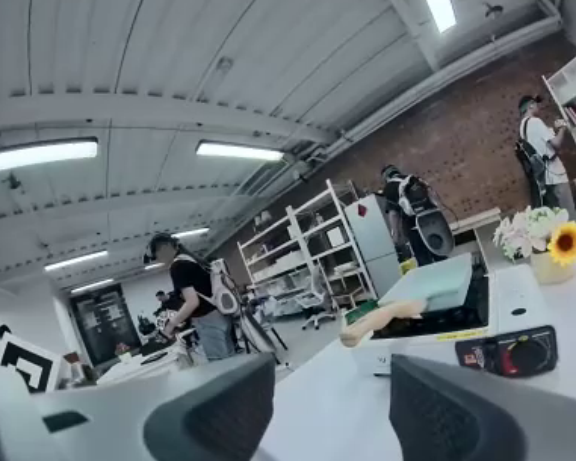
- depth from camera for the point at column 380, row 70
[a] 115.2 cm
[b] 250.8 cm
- b
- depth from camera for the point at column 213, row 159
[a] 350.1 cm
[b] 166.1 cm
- a
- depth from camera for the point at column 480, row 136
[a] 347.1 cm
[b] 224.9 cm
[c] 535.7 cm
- b
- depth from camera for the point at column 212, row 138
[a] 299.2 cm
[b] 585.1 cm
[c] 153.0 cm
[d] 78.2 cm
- a
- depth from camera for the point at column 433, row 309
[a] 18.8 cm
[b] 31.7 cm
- b
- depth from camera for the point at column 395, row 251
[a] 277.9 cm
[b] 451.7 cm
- a
